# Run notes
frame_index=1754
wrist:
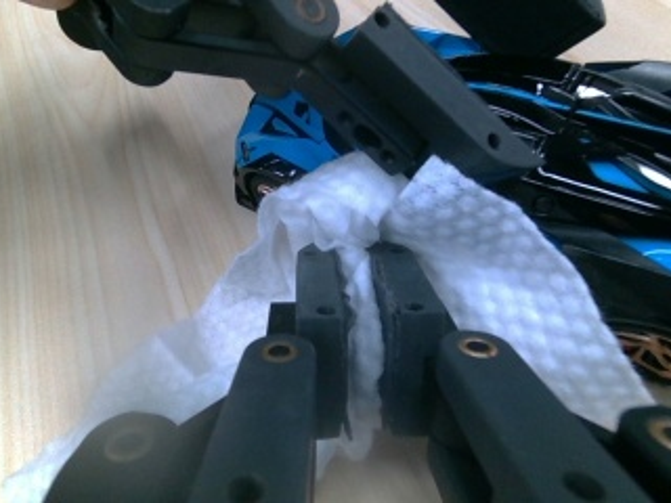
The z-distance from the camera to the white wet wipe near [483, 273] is 0.082 m.
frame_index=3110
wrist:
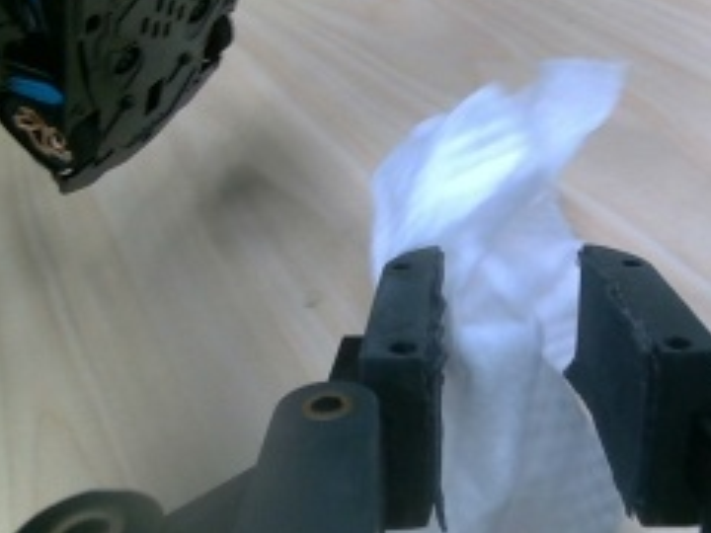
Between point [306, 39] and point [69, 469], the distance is 0.191 m.
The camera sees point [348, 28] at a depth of 0.281 m.
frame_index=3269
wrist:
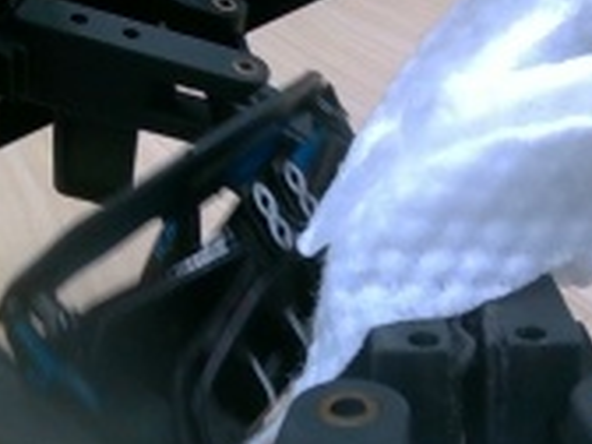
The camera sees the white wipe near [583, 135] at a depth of 0.085 m.
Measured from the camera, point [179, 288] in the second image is 0.213 m away.
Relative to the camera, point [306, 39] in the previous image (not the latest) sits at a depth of 0.286 m.
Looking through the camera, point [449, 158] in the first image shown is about 0.075 m away.
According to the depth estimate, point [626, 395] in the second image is 0.074 m from the camera.
